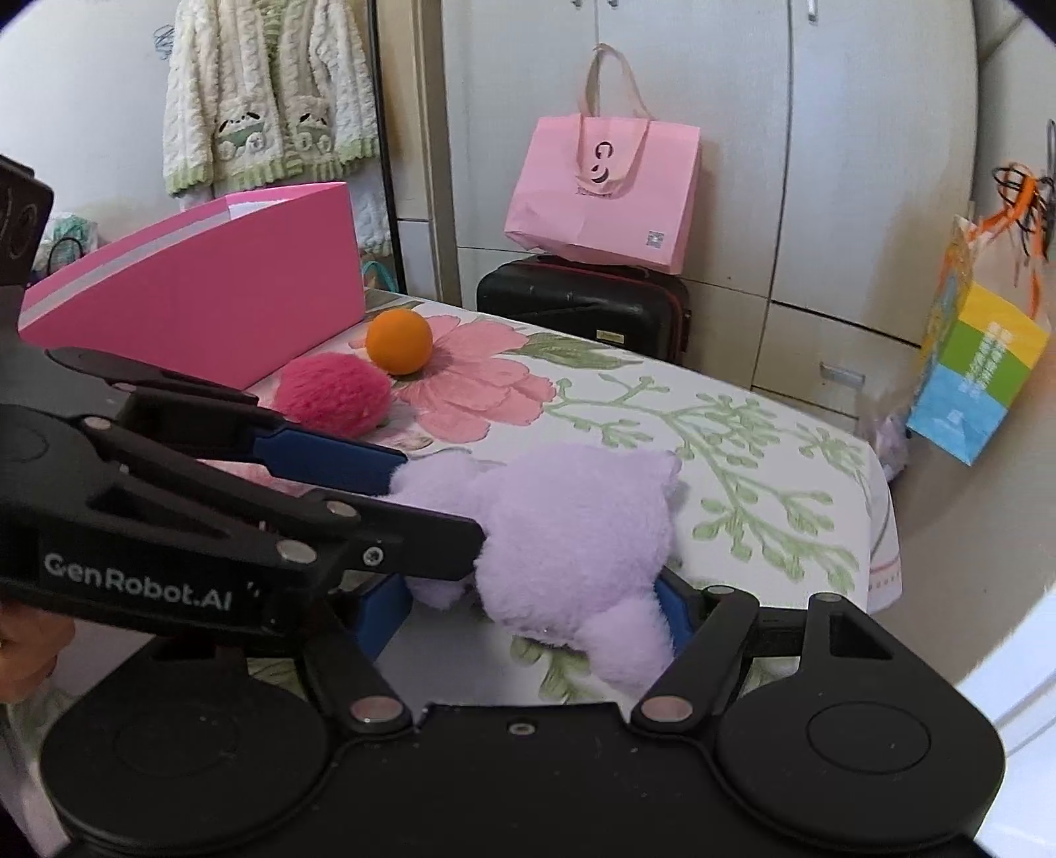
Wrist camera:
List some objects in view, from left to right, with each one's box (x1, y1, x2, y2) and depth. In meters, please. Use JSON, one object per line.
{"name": "pink gift bag", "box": [20, 183, 365, 389], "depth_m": 0.248}
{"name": "pink fluffy ball", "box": [271, 352, 392, 438], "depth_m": 0.218}
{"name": "orange ball", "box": [366, 308, 433, 376], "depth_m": 0.269}
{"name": "black suitcase", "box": [477, 255, 691, 364], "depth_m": 0.726}
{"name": "pink gift bag", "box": [505, 44, 700, 274], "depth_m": 0.731}

